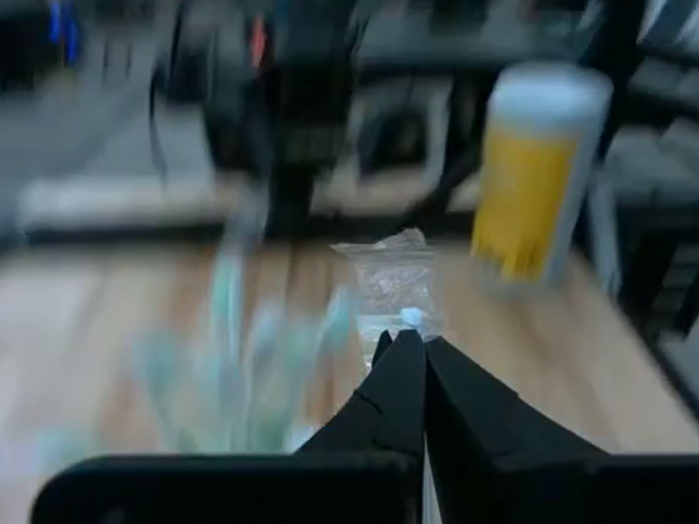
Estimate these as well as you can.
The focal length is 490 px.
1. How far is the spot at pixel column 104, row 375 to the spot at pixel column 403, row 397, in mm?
434 millimetres
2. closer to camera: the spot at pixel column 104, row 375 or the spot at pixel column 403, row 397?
The spot at pixel column 403, row 397
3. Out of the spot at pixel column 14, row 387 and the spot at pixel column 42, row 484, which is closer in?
The spot at pixel column 42, row 484
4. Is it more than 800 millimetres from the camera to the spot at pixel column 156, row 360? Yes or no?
No
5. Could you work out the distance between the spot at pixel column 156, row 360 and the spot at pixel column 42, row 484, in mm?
125 millimetres
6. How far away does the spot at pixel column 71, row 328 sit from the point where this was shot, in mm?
479 millimetres
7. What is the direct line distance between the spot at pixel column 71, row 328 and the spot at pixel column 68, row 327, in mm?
5 millimetres
